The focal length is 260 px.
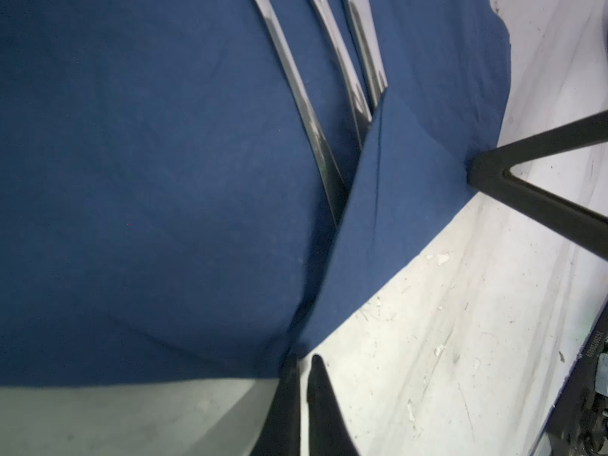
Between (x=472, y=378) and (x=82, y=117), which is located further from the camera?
(x=472, y=378)

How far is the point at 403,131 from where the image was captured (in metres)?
0.106

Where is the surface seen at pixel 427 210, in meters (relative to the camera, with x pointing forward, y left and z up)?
(0.122, -0.059, 0.008)

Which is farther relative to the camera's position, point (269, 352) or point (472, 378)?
point (472, 378)

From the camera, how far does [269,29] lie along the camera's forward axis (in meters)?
0.084

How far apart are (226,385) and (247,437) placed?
2.1 centimetres

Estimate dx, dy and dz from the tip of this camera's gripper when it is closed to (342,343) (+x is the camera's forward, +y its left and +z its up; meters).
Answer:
(0.015, -0.016, 0.004)

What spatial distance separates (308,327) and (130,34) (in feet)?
0.327

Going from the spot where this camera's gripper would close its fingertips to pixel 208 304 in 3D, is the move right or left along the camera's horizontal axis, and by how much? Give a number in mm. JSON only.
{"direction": "left", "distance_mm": 30}

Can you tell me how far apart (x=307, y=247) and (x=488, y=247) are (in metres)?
0.130

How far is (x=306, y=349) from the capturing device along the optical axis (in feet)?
0.325

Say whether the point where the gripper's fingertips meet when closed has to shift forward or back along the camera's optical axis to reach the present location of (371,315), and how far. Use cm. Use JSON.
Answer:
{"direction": "forward", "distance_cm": 2.2}

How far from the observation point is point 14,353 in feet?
0.202

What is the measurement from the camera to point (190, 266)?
0.078 meters

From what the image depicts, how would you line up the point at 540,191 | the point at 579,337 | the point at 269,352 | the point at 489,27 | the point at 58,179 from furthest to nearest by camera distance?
the point at 579,337 > the point at 489,27 > the point at 540,191 > the point at 269,352 > the point at 58,179

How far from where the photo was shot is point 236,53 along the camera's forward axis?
0.263ft

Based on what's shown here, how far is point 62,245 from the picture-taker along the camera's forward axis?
64 mm

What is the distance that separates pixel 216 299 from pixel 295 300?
2.8 centimetres

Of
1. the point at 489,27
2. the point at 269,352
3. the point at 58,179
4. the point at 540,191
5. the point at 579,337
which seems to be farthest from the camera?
the point at 579,337

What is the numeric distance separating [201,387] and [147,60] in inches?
3.64

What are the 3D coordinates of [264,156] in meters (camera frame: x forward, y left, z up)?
(0.086, 0.013, 0.022)

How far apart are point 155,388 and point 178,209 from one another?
5.1cm

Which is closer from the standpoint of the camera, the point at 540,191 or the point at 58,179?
the point at 58,179

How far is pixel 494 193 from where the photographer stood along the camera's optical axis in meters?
0.126

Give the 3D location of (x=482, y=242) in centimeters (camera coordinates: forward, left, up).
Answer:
(15.5, -10.9, -0.8)

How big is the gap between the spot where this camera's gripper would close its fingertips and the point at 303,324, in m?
0.016

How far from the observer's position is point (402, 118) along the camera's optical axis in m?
0.105
